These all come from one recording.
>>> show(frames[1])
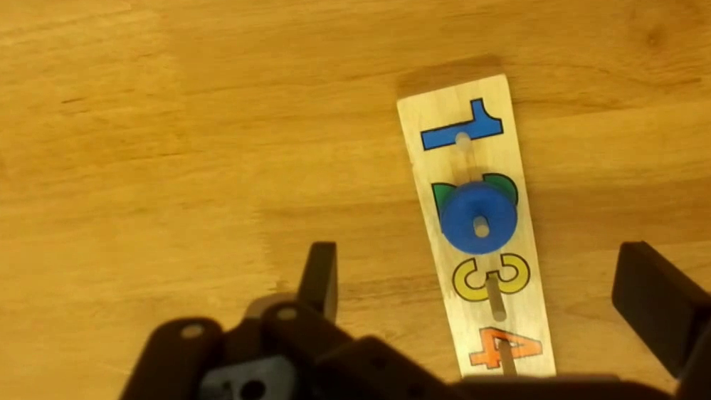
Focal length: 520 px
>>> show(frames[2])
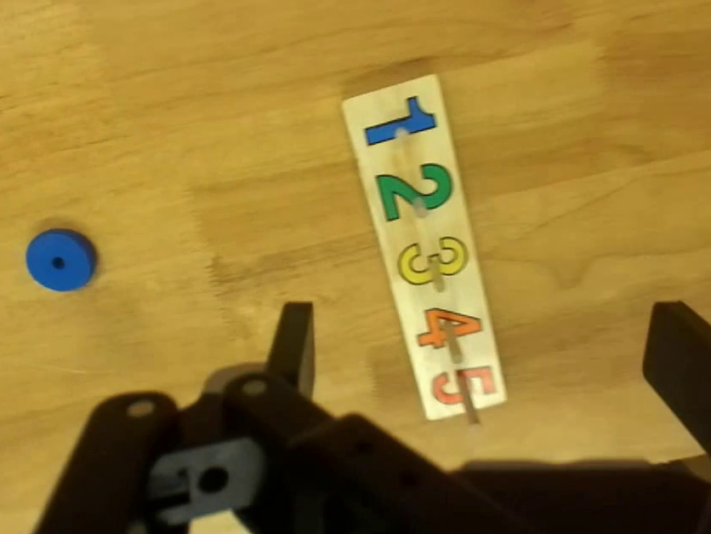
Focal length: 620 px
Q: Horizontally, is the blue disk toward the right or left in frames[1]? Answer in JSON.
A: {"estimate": "right"}
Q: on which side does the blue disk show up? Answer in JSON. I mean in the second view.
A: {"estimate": "left"}
